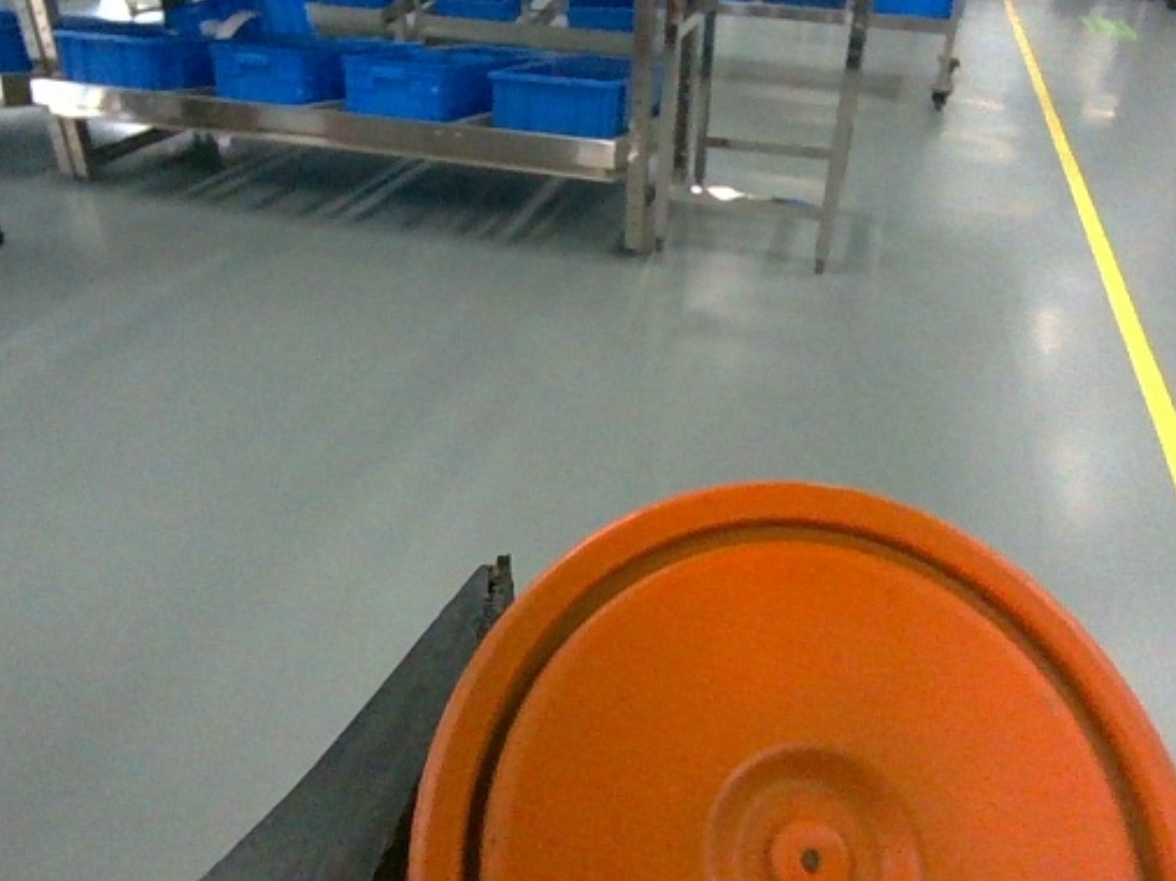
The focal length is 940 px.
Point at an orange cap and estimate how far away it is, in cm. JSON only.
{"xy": [809, 733], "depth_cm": 6.6}
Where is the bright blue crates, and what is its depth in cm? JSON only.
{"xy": [561, 91], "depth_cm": 242.7}
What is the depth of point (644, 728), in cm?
6.7
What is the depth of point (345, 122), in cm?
260.4
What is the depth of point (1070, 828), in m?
0.065
